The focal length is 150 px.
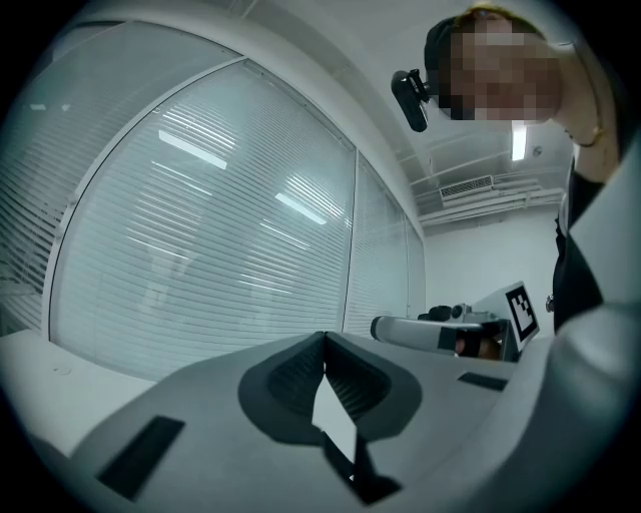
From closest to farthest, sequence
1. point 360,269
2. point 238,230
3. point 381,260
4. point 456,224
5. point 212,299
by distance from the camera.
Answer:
point 212,299
point 238,230
point 360,269
point 381,260
point 456,224

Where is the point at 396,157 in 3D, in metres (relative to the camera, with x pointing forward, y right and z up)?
(2.081, 1.244, 1.646)

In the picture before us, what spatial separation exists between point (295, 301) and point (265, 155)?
0.620m

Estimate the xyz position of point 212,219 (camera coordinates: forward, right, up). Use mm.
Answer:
(399, -329, 115)

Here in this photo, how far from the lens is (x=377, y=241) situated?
109.7 cm

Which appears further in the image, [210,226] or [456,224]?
[456,224]

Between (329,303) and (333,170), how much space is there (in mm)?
782

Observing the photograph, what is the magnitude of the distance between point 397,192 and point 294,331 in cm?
181.8

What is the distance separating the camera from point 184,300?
1.053 ft

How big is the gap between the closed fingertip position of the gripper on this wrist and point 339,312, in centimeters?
65.8

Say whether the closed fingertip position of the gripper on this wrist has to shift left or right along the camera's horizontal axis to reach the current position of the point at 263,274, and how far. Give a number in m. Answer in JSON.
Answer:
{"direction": "left", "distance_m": 0.203}

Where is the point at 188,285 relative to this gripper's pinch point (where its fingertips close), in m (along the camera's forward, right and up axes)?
(0.224, -0.368, -0.022)

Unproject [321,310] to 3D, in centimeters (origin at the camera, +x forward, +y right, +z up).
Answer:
(65.7, 0.2, -23.6)

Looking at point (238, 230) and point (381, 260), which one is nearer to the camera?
point (238, 230)

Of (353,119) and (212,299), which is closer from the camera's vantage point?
(212,299)

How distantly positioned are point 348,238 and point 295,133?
2.186ft

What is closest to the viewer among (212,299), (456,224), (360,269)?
(212,299)

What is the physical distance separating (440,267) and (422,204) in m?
1.235

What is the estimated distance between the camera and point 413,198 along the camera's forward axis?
2352mm

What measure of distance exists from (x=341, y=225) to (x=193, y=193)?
2.231 ft

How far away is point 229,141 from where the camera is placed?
0.440 metres

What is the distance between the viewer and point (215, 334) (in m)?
0.363

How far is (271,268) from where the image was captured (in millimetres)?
526

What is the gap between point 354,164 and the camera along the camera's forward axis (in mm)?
1039

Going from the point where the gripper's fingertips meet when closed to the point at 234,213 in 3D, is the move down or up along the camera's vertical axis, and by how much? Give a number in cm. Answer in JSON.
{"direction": "up", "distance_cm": 19.7}

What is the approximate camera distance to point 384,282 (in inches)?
42.55

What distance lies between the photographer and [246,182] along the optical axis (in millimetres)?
487
